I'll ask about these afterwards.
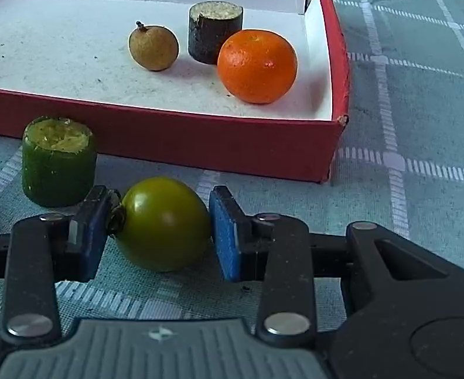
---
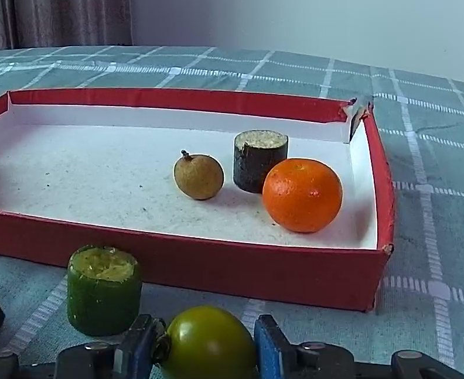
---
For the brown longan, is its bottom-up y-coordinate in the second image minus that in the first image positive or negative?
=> Negative.
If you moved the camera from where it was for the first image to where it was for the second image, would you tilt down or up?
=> Up.
